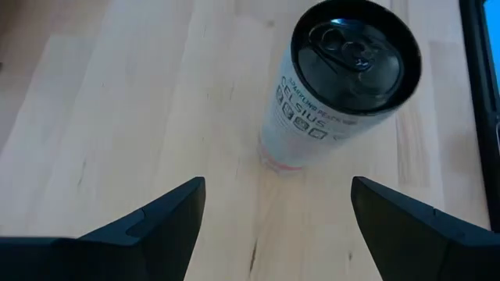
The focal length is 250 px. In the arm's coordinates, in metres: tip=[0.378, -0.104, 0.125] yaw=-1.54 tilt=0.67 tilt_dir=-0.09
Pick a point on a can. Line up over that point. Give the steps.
Can: pixel (348, 79)
Spot straight below the gripper: (249, 207)
Error right in the image ~ 0.029 m
Error up in the image ~ 0.045 m
Image right, in the arm's axes = (cos(yaw), sin(yaw)) = (cos(-1.54), sin(-1.54)) = (0.031, -1.000)
Image up, in the arm's axes = (-sin(yaw), cos(yaw)) = (1.000, 0.031)
Move = error right * image right + error up * image up = 0.029 * (0.031, -1.000) + 0.045 * (1.000, 0.031) = (0.046, -0.028) m
Target = tip + move = (0.378, -0.104) + (0.046, -0.028) = (0.424, -0.132) m
Length of the move = sqrt(0.046**2 + (-0.028)**2) = 0.054 m
Lined up already (within 0.02 m)? 0.054 >= 0.02, so no
